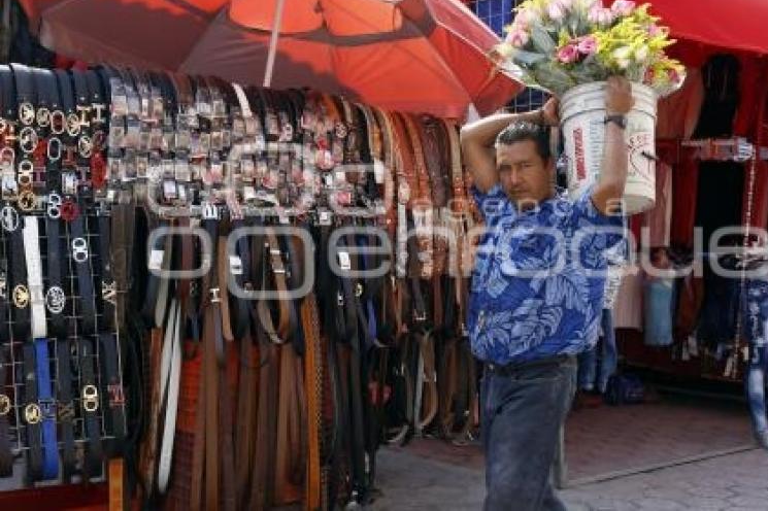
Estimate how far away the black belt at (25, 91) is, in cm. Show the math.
Edge pixels: (18, 64), (26, 118)
Physical size ≈ 20.1 cm
Size in the image = √((26 − 18)² + (118 − 64)²) = 55 px
Focal length ≈ 870 px
Depth = focal length × physical size / size in the image = 870 × 20.1 / 55 = 317.9 cm
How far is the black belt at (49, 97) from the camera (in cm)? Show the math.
Edge pixels: (43, 69), (55, 133)
Physical size ≈ 24.2 cm
Size in the image = √((55 − 43)² + (133 − 69)²) = 65 px
Depth = focal length × physical size / size in the image = 870 × 24.2 / 65 = 323.9 cm
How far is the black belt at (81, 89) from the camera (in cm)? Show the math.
Edge pixels: (77, 70), (83, 107)
Physical size ≈ 14.1 cm
Size in the image = √((83 − 77)² + (107 − 70)²) = 37 px
Depth = focal length × physical size / size in the image = 870 × 14.1 / 37 = 331.5 cm
